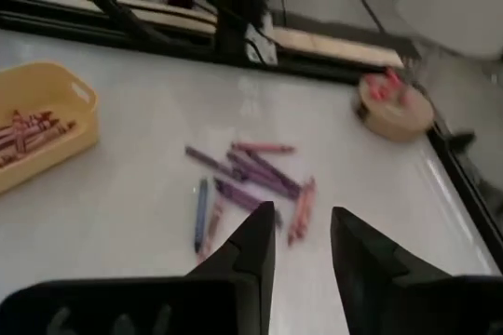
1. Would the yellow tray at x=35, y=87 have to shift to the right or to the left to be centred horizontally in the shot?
Right
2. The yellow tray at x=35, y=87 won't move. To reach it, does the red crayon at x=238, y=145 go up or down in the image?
Up
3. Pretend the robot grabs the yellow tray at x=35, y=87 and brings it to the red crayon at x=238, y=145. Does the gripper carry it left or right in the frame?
Right
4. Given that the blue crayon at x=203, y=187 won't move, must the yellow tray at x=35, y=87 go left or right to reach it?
Right
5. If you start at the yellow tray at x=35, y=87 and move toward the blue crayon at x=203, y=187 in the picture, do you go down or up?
Down
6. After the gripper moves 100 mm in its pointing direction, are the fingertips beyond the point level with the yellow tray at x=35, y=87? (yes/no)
No
